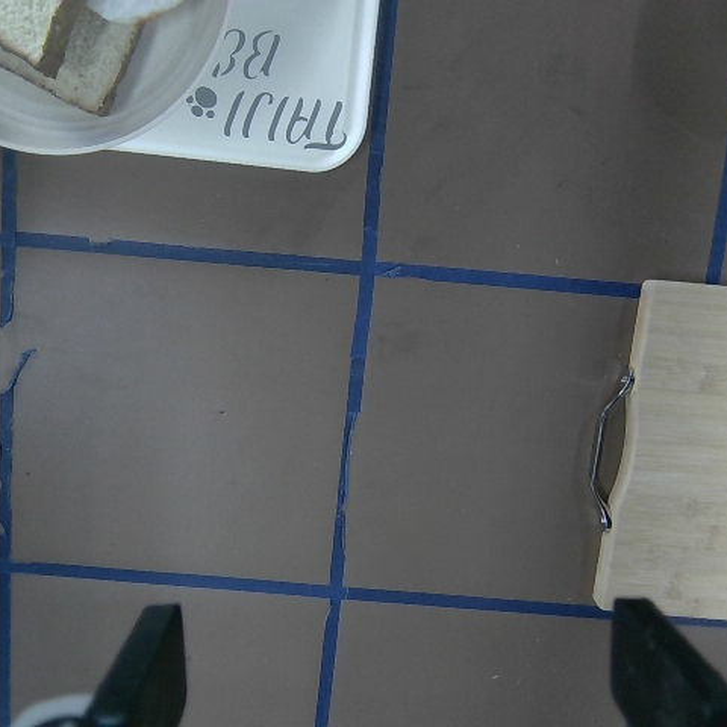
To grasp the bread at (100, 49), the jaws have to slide left.
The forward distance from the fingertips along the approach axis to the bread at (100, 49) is 24 centimetres.
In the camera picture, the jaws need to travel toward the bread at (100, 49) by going up.
